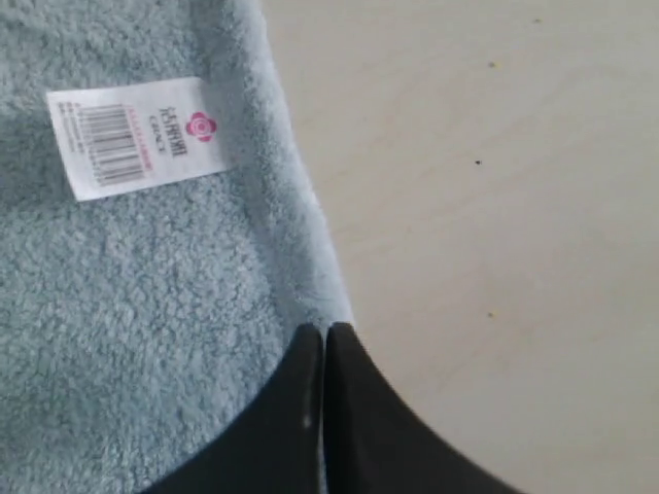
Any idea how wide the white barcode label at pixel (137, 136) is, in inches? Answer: ~1.3 inches.
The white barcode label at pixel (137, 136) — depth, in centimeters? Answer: ~15.9 centimeters.
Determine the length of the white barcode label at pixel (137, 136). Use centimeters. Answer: ~4.7 centimeters.
